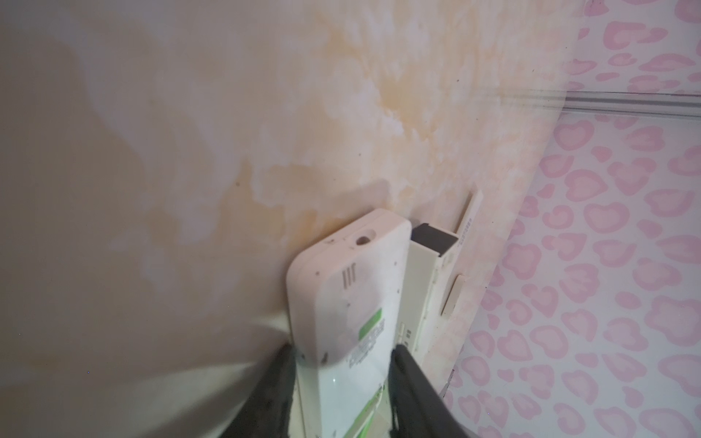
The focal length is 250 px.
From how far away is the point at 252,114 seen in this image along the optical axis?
0.187 feet

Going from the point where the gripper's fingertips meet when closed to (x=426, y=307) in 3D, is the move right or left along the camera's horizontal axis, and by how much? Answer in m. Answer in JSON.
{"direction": "right", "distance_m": 0.050}

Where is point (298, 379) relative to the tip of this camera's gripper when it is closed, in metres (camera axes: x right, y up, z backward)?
(-0.016, -0.008, -0.002)

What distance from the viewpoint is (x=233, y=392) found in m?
0.081

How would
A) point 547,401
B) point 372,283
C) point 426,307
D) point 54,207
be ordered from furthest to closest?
1. point 547,401
2. point 426,307
3. point 372,283
4. point 54,207

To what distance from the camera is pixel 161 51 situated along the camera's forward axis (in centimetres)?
4.2

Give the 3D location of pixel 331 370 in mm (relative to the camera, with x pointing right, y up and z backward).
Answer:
(-3, -52, -89)

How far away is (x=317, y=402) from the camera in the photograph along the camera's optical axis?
93mm

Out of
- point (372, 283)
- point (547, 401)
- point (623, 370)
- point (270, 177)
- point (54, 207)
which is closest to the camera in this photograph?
point (54, 207)

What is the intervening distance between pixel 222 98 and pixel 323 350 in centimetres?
7.4

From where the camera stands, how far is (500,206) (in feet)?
1.211

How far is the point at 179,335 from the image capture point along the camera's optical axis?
0.200 feet

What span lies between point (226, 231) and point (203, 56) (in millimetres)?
35

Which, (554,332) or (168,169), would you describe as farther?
(554,332)

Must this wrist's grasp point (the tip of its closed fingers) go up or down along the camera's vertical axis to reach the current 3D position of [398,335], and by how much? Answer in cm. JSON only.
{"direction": "down", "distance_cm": 1.9}

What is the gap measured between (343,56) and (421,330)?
0.465 feet

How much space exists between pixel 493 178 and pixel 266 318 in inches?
10.90

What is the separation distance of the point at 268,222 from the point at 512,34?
207 millimetres

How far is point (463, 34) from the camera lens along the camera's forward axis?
0.386 ft

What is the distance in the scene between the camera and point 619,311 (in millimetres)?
534

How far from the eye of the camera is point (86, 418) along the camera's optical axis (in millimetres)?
52

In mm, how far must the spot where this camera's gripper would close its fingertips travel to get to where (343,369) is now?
5

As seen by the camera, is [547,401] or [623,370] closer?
[623,370]

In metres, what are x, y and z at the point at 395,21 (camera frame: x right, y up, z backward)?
(0.018, 0.062, -0.082)

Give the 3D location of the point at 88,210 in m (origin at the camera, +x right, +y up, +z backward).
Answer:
(-0.043, 0.001, -0.042)

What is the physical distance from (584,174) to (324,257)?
0.785m
